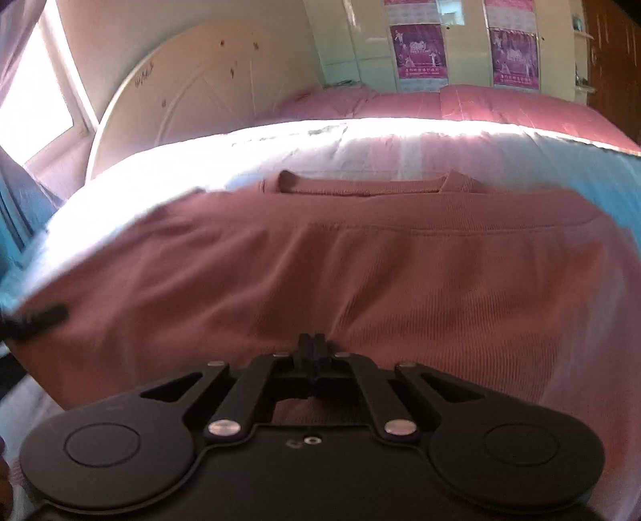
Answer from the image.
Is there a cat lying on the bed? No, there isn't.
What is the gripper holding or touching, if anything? It appears to be touching the dusty-pink garment spread out in front of it, though it's unclear whether it's gripping it.
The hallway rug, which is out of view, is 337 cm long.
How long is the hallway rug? The hallway rug is 337 cm long.
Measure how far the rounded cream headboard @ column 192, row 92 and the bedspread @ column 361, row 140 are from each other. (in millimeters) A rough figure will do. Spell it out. nine hundred forty-four millimetres
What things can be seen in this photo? A dusty-pink garment, a bed with pale blue, white and pink bedding, a cream headboard, a window, a curtain, purple wall posters, brown wood at the right edge and a black gripper are in view.
